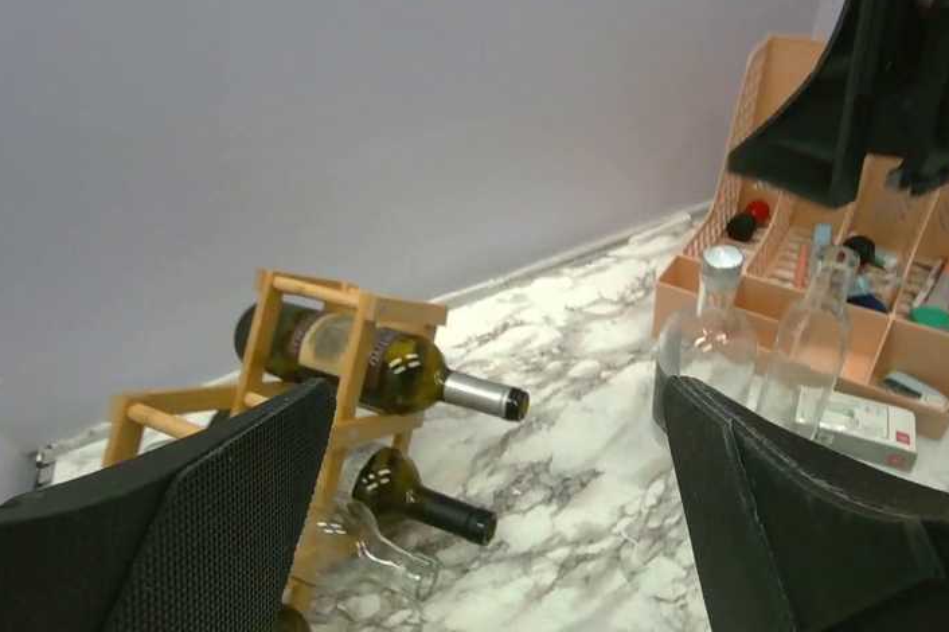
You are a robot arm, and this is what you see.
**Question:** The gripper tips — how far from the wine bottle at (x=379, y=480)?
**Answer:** Looks like 39.2 cm.

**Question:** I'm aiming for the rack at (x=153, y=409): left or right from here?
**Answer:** Left, I think.

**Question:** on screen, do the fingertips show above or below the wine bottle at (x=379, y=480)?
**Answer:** In the frame, the fingertips are above the wine bottle at (x=379, y=480).

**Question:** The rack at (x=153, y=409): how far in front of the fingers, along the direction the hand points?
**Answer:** Estimated 13.2 cm.

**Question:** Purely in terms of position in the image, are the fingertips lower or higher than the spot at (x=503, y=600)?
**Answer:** The fingertips are higher in the image.

